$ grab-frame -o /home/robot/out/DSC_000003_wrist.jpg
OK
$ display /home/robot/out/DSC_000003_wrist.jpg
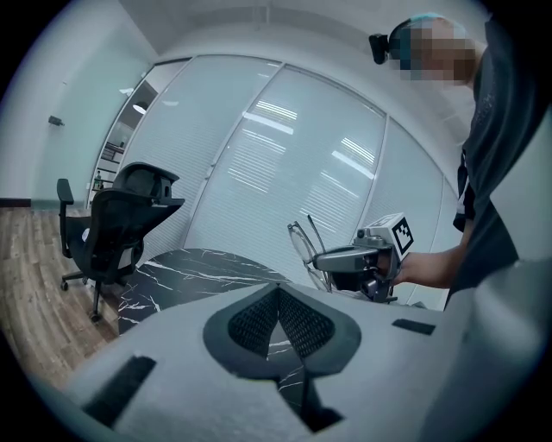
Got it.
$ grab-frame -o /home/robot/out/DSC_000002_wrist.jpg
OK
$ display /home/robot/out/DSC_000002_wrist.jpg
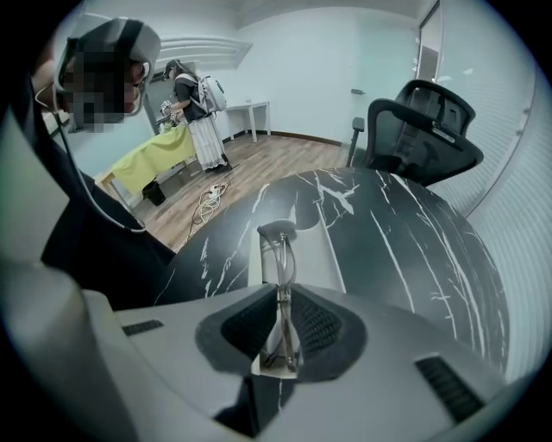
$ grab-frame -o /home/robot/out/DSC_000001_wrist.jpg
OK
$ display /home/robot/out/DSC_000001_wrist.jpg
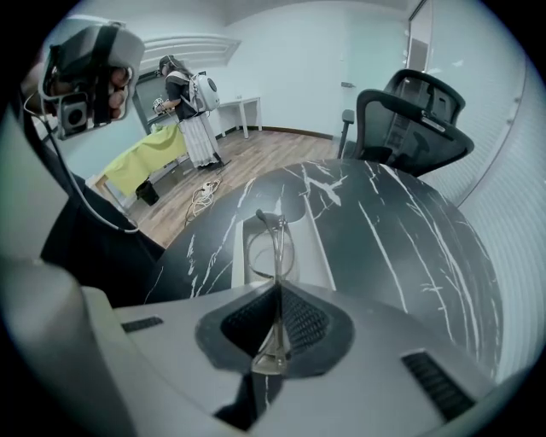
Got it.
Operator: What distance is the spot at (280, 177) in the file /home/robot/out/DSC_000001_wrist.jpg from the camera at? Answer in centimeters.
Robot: 25.2 cm
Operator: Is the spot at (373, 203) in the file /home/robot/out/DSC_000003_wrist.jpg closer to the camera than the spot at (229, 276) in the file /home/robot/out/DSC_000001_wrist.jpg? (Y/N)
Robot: N
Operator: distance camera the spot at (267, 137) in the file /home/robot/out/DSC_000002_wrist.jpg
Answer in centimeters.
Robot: 251.7 cm
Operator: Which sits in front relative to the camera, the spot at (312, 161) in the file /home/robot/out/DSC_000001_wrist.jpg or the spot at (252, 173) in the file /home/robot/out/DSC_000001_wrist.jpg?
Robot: the spot at (312, 161) in the file /home/robot/out/DSC_000001_wrist.jpg
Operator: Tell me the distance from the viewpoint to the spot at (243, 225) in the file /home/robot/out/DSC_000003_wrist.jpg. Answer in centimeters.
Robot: 82.4 cm
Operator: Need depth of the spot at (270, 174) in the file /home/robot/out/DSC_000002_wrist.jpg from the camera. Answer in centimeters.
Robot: 158.6 cm
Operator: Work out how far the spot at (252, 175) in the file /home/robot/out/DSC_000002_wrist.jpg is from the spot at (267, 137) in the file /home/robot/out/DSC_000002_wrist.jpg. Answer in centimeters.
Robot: 151.1 cm
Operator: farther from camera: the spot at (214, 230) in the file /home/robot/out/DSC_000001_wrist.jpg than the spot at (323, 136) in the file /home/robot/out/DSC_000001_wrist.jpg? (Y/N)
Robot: N
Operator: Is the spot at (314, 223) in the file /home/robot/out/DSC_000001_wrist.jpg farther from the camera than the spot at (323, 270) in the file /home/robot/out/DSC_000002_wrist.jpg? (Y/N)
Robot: Y
